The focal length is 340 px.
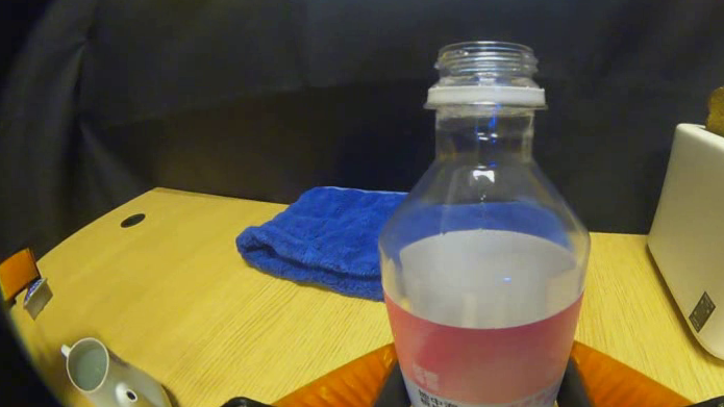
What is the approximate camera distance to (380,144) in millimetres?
379

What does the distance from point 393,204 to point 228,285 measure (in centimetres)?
20.6

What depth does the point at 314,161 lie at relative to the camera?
429 millimetres

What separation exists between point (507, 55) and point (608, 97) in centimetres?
29.9

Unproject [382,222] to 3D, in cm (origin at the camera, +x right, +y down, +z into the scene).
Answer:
(2.1, 2.1, 33.0)

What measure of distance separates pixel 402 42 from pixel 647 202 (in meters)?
0.356

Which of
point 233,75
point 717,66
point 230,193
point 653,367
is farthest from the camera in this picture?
point 230,193

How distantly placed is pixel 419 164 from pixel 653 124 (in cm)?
27.8

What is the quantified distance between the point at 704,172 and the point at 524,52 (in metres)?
0.231

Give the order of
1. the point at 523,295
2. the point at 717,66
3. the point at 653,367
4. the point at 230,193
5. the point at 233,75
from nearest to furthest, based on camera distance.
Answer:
the point at 523,295
the point at 653,367
the point at 717,66
the point at 233,75
the point at 230,193

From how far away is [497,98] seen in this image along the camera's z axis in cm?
6.5

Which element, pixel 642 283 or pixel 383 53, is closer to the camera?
pixel 642 283

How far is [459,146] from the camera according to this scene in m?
0.073

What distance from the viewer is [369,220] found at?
0.339m

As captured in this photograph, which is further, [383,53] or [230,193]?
[230,193]

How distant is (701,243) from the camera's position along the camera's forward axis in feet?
0.472

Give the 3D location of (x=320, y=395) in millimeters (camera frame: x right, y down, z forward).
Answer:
(-21, 70, 93)

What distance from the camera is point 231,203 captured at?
528 millimetres

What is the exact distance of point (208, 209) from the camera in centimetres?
51.1

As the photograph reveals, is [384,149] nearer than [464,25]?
No

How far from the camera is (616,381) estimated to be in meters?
0.069

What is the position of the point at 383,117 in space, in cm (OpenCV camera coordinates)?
(2.0, -10.9, 36.1)

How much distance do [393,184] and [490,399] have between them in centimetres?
34.4
